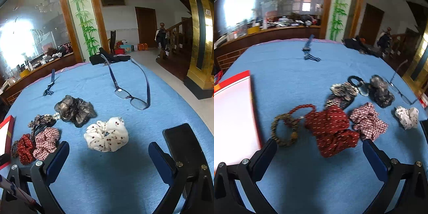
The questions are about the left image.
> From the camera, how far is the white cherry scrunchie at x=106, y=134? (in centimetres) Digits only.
20.1
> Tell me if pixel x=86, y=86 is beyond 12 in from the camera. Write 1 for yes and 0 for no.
1
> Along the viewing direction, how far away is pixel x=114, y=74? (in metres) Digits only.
0.453
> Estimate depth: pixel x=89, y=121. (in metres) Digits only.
0.269
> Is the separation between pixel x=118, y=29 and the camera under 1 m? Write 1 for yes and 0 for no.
0
